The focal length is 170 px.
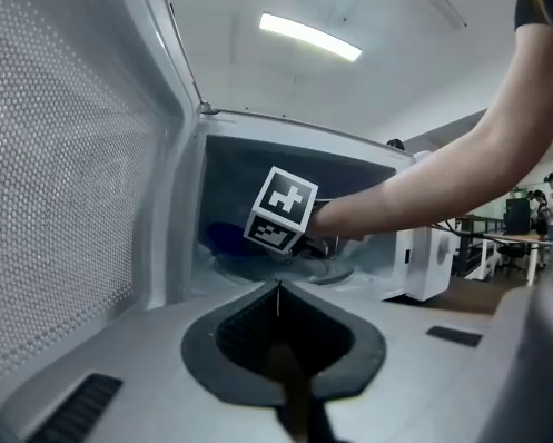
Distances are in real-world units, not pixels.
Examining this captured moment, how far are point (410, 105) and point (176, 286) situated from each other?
3281mm

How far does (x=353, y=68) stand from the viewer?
2203mm

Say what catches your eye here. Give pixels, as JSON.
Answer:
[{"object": "open door", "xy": [33, 169]}]

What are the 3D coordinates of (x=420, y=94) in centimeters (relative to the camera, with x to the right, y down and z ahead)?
(216.5, -181.5, 158.6)

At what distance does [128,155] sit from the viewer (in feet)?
0.247

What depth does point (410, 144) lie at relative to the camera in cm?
211.4

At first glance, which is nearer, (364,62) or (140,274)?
(140,274)

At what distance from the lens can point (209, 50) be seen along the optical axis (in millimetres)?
1998

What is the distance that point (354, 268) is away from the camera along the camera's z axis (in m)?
0.285

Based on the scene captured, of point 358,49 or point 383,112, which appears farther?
point 383,112

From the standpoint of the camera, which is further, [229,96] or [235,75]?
[229,96]

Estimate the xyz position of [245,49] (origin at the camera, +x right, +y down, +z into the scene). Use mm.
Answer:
(-572, -3021, 2039)

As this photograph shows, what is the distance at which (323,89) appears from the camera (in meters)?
2.884

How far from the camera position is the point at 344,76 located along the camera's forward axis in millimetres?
2438

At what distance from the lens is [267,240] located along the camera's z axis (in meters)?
0.217

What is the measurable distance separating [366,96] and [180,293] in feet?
13.087

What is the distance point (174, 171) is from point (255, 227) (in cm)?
11.0

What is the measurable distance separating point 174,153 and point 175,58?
0.072 metres
